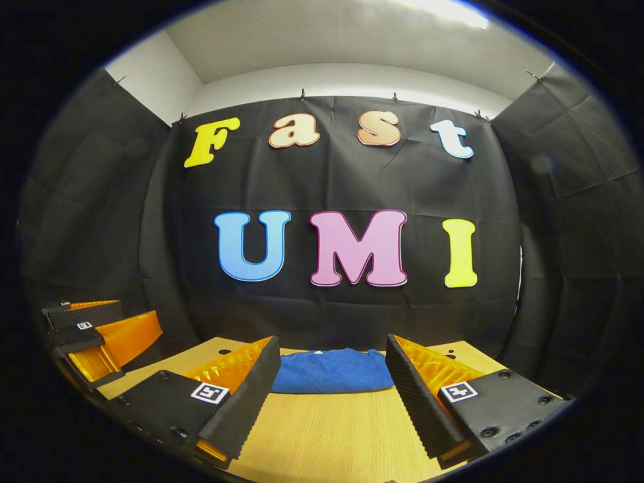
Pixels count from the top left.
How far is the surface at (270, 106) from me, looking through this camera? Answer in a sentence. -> Looking through the camera, the surface at (270, 106) is about 91.8 cm away.
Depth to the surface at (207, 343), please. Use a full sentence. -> The distance from the camera to the surface at (207, 343) comes out to 74.3 cm.
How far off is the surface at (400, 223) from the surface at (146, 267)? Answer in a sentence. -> The surface at (400, 223) lies at a distance from the surface at (146, 267) of about 110.1 cm.
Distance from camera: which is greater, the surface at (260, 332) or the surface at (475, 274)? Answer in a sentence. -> Of the surface at (260, 332) and the surface at (475, 274), the more distant from the viewpoint is the surface at (260, 332).
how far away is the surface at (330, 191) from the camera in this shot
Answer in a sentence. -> The camera is separated from the surface at (330, 191) by 81.5 cm.
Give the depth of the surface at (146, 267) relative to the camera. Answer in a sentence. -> The distance between the lens and the surface at (146, 267) is 71.8 cm.
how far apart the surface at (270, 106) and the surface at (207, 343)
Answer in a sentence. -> Going straight from the surface at (270, 106) to the surface at (207, 343) covers 135.0 cm.
